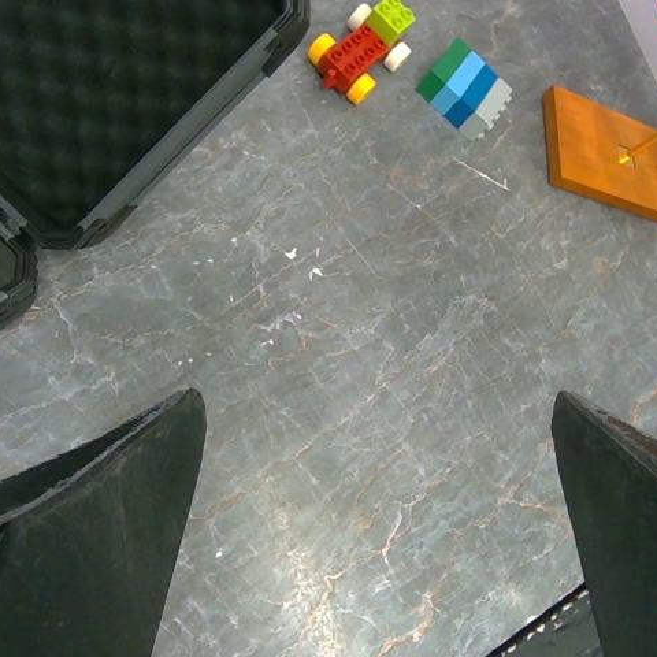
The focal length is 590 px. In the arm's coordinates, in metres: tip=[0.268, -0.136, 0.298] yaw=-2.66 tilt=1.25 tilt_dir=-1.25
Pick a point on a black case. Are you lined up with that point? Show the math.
Black case: pixel (66, 95)
Going straight down, the gripper lands at: (197, 486)
Gap right in the picture: about -0.107 m
Gap up in the picture: about 0.212 m
Picture right, in the arm's axes = (cos(yaw), sin(yaw)) = (cos(-2.66), sin(-2.66)) = (-0.886, -0.463)
Picture up, in the arm's axes = (-sin(yaw), cos(yaw)) = (0.463, -0.886)
Move = gap right * picture right + gap up * picture up = -0.107 * (-0.886, -0.463) + 0.212 * (0.463, -0.886) = (0.193, -0.138) m
Goal = tip + move = (0.268, -0.136) + (0.193, -0.138) = (0.461, -0.274) m
Length of the move = sqrt(0.193^2 + (-0.138)^2) = 0.237 m
Lined up (within 0.02 m)? 0.237 >= 0.02, so no
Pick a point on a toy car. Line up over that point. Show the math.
Toy car: pixel (344, 60)
Going straight down, the gripper lands at: (197, 486)
Gap right in the picture: about 0.087 m
Gap up in the picture: about 0.360 m
Picture right, in the arm's axes = (cos(yaw), sin(yaw)) = (cos(-2.66), sin(-2.66)) = (-0.886, -0.463)
Picture up, in the arm's axes = (-sin(yaw), cos(yaw)) = (0.463, -0.886)
Move = gap right * picture right + gap up * picture up = 0.087 * (-0.886, -0.463) + 0.360 * (0.463, -0.886) = (0.090, -0.359) m
Goal = tip + move = (0.268, -0.136) + (0.090, -0.359) = (0.358, -0.495) m
Length of the move = sqrt(0.090^2 + (-0.359)^2) = 0.370 m
Lined up before moving (within 0.02 m)? 0.370 >= 0.02, so no
